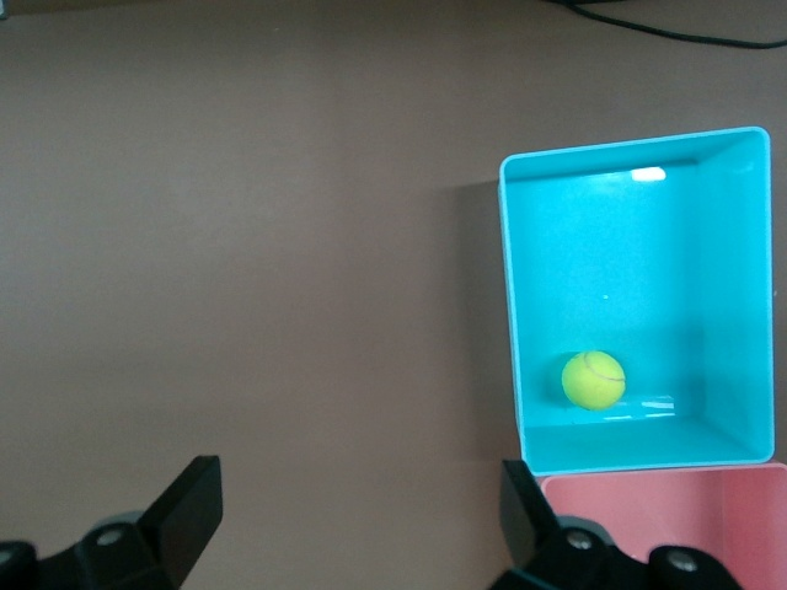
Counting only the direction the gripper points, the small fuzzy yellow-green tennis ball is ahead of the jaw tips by 13.7 inches.
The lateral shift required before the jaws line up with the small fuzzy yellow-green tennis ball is 9.1 inches to the right.
